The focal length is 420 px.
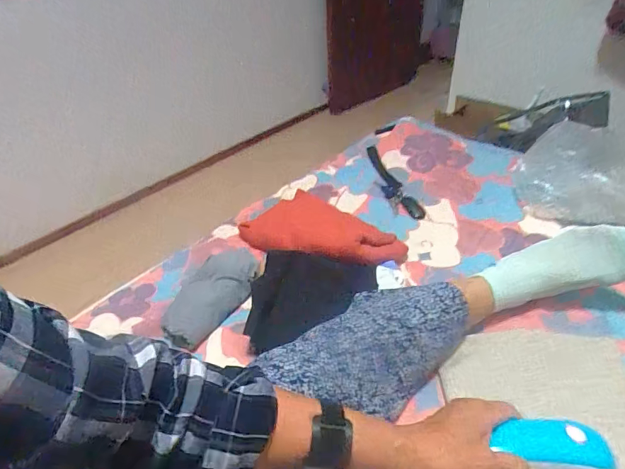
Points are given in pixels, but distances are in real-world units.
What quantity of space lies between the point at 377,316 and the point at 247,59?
12.70 inches

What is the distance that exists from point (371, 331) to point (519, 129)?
109.7 cm

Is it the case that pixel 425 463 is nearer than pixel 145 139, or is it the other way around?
pixel 425 463

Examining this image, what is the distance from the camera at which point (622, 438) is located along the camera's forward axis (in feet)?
1.495

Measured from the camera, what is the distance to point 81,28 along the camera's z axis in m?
0.523

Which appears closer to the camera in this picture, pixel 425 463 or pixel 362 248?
pixel 425 463

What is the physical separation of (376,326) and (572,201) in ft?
1.485

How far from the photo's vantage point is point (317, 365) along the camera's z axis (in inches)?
18.16

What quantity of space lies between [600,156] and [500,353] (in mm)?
404

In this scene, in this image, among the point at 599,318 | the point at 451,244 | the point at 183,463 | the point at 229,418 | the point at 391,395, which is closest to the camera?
the point at 229,418

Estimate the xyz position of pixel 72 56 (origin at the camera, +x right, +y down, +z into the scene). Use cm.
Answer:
(-31.9, -23.7, 56.3)

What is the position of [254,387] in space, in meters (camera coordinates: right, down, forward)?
(-0.048, 0.125, 0.343)

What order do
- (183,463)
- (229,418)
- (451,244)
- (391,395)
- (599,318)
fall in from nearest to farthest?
(229,418), (183,463), (391,395), (599,318), (451,244)

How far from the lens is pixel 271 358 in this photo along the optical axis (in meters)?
0.473

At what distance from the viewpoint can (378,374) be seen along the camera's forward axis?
0.488 metres

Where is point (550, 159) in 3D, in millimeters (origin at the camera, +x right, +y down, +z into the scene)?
(427, -135, 733)

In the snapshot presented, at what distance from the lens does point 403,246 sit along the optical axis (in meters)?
0.712

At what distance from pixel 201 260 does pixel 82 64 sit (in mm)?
335

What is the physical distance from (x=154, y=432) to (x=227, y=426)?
0.174ft

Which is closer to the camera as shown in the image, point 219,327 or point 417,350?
point 417,350

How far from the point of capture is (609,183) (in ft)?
2.158

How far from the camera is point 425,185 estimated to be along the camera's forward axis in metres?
0.848

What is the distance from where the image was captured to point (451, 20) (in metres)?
1.669
